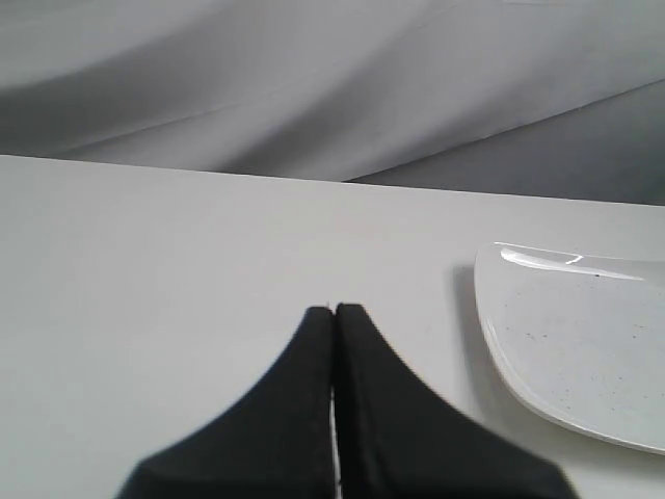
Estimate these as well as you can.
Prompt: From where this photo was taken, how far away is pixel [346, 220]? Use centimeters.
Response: I'd say 54.3 centimeters.

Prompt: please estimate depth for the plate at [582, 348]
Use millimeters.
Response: The plate at [582, 348] sits about 394 millimeters away.

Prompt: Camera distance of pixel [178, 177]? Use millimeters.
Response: Around 617 millimeters.

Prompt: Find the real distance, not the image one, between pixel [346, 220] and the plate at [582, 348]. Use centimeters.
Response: That's roughly 25.1 centimeters.

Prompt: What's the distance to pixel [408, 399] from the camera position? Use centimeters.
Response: It's 7.6 centimeters away.

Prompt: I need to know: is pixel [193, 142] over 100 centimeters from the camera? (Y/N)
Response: N

